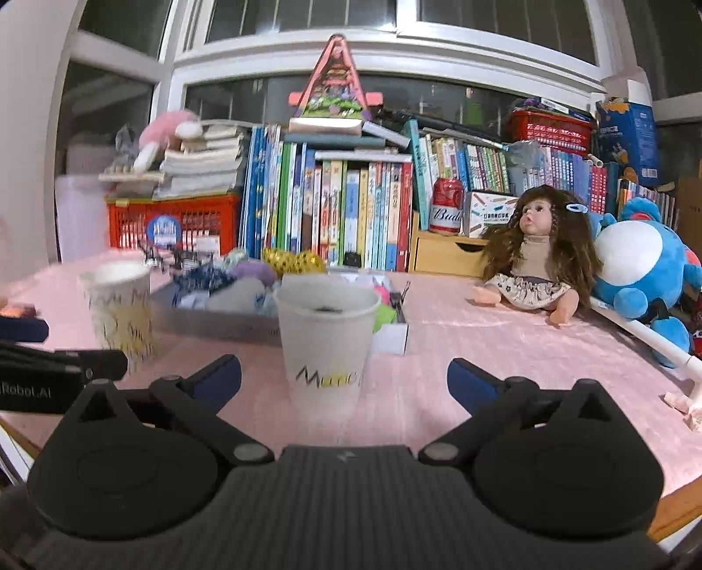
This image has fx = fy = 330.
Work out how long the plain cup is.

4.2 inches

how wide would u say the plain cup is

2.4 inches

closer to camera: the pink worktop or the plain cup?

the plain cup

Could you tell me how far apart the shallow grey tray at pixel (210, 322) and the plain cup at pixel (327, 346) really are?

6.8 inches

